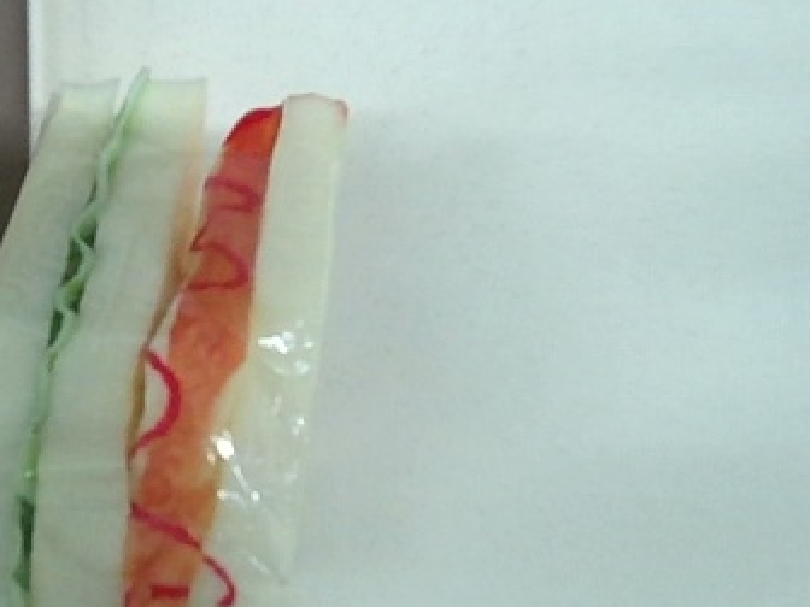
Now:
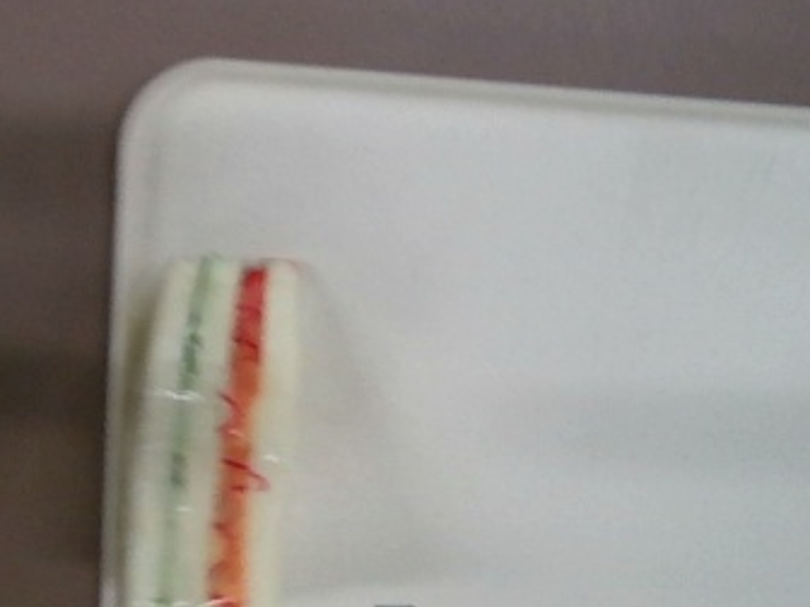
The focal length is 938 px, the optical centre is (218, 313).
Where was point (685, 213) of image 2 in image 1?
out of view
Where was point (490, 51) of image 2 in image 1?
out of view
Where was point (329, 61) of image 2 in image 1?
out of view
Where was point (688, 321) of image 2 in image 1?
out of view
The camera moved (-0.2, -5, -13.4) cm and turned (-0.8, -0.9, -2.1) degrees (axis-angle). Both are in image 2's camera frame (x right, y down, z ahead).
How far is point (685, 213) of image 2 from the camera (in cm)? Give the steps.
Match in image 1: out of view, so can't triangulate
Depth by eye ~ 34.0 cm
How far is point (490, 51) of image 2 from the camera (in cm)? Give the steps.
Match in image 1: out of view, so can't triangulate
Depth by eye ~ 32.9 cm
